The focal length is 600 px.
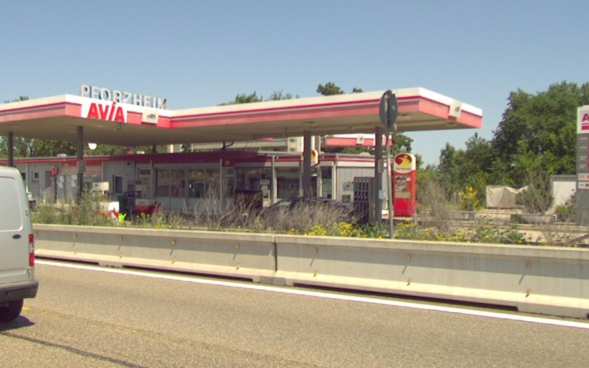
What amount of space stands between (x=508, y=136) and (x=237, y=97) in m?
30.2

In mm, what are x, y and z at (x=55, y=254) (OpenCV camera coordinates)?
(-2348, 679, 5645)

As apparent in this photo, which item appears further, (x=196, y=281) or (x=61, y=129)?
(x=61, y=129)

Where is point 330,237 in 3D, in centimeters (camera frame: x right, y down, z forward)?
(52, 79, 947)

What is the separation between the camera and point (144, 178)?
40.4 metres

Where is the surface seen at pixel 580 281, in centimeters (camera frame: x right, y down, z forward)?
(332, 112, 782)

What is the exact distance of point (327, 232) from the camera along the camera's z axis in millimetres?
9916

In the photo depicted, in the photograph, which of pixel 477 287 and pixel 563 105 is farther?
pixel 563 105

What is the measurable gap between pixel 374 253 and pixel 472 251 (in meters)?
1.38

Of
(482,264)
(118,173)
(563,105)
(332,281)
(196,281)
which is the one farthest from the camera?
(563,105)

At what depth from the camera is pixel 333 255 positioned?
9.47m

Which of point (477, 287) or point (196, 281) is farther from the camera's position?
point (196, 281)

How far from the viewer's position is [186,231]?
36.2ft

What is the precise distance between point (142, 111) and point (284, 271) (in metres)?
18.7

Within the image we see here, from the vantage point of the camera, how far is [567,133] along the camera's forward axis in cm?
5515

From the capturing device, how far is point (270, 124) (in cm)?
2648

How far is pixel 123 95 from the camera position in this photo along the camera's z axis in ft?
85.8

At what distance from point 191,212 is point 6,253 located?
278 inches

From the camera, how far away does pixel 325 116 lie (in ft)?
78.8

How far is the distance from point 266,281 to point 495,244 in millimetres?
3543

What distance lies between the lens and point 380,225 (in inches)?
370

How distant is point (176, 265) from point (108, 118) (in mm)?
15612

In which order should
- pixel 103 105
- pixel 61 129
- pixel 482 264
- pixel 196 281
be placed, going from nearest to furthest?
pixel 482 264, pixel 196 281, pixel 103 105, pixel 61 129
